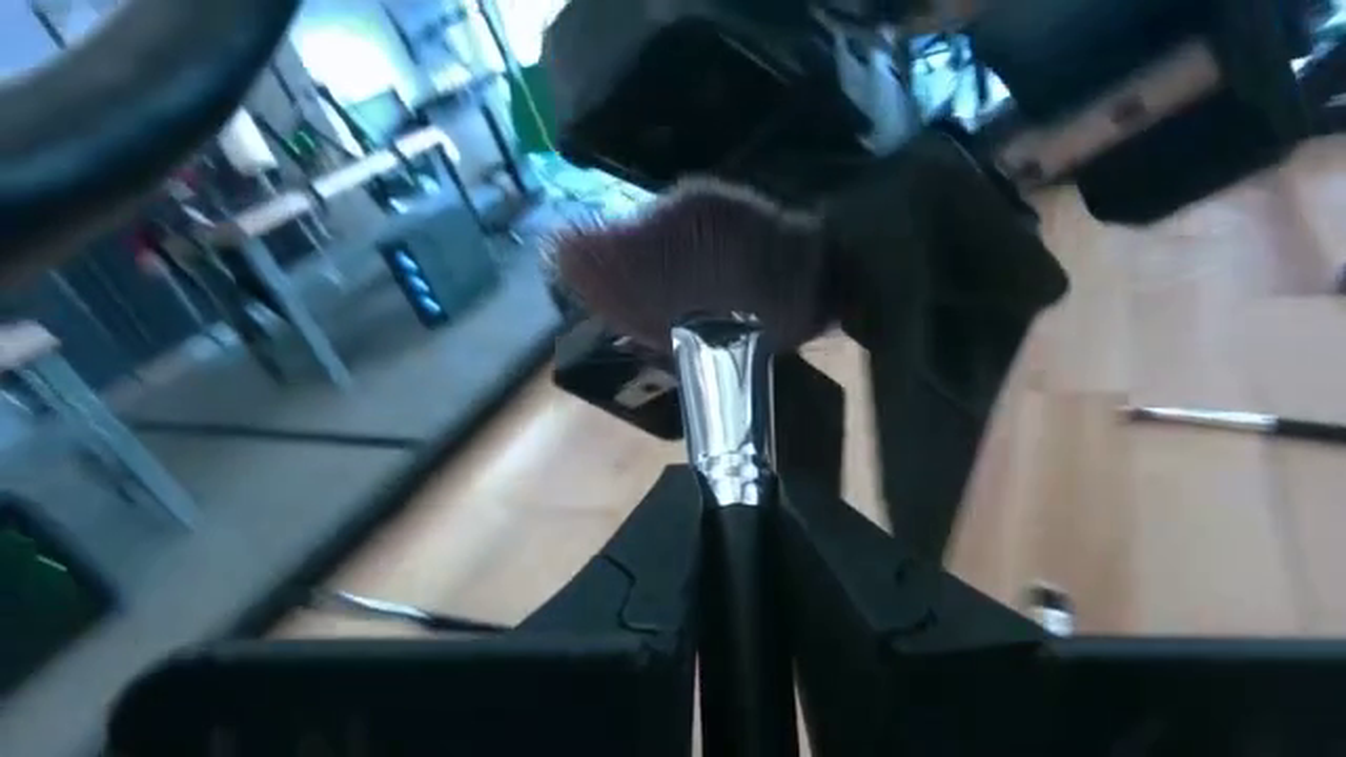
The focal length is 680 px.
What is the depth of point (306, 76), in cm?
337.0
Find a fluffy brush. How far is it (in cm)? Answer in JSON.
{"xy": [718, 253], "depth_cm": 12.3}
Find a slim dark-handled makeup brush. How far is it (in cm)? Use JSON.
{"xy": [1222, 419], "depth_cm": 29.1}
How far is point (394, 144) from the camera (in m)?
3.63
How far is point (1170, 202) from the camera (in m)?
0.15
